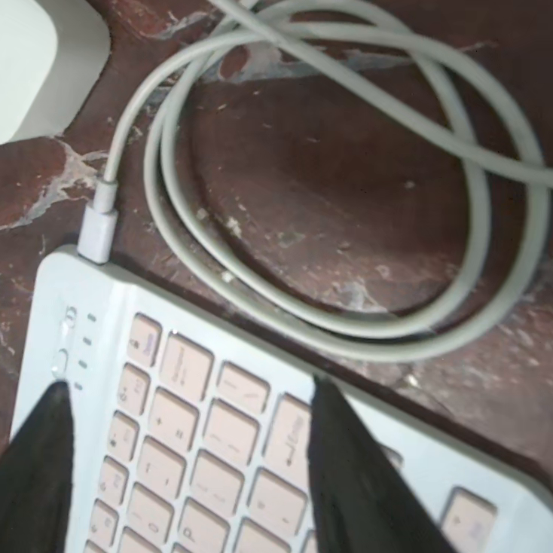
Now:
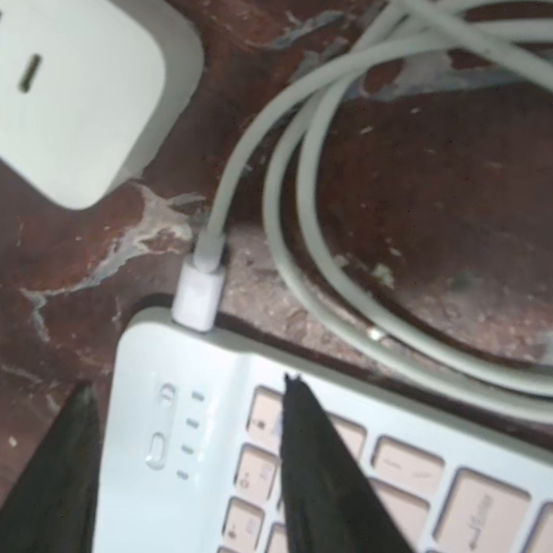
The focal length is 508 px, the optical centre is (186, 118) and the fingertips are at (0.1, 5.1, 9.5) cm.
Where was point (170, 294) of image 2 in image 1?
[78, 232]
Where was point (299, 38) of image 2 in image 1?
[177, 31]
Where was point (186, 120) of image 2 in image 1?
[98, 92]
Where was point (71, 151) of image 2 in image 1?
out of view
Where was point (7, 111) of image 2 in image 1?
out of view
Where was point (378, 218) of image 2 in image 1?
[230, 179]
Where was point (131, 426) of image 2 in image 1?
[43, 341]
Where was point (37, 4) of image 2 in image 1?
out of view
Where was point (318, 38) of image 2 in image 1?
[189, 33]
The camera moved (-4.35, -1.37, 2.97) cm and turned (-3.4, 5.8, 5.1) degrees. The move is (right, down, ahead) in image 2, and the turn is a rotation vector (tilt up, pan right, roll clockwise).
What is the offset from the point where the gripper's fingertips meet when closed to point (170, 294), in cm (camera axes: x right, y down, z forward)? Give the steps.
Same point in image 1: (78, 232)
Lens distortion: small
With the camera's turn undone = (78, 232) rotated by (3.4, -5.8, -5.1) degrees = (34, 215)
Shift in x = 34 - 170 = -136 px
Pixels from centre = 34 - 186 = -152 px
Depth = (focal length * move right - pixels from centre * move ahead) / shift = (508 * (-4.35) - (-152) * 2.97) / (-136) = (-2209.8 - (-451.44)) / (-136) = -1758.36 / (-136) = 12.9 cm
Right of the camera ~ -0.4 cm
Down from the camera ~ 4.2 cm
Offset = (right, down, depth) - fingertips = (-0.4, 4.2, 12.9) - (0.1, 5.1, 9.5) = (-0.5, -0.9, 3.4) cm
Would the fingertips close on that exact spot? no
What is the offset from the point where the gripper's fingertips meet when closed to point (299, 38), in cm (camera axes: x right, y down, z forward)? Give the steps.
Same point in image 1: (177, 31)
Lens distortion: small
With the camera's turn undone = (177, 31) rotated by (3.4, -5.8, -5.1) degrees = (116, 2)
Shift in x = 116 - 299 = -183 px
Pixels from centre = 116 - 186 = -70 px
Depth = (focal length * move right - pixels from centre * move ahead) / shift = (508 * (-4.35) - (-70) * 2.97) / (-183) = (-2209.8 - (-207.9)) / (-183) = -2001.9 / (-183) = 10.9 cm
Right of the camera = (x - centre x) * depth / focal length = (299 - 186) * 10.9 / 508 = 2.4 cm
Down from the camera = (y - centre y) * depth / focal length = (38 - 118) * 10.9 / 508 = -1.7 cm
Offset = (right, down, depth) - fingertips = (2.4, -1.7, 10.9) - (0.1, 5.1, 9.5) = (2.3, -6.8, 1.4) cm
Would the fingertips close on that exact spot? no
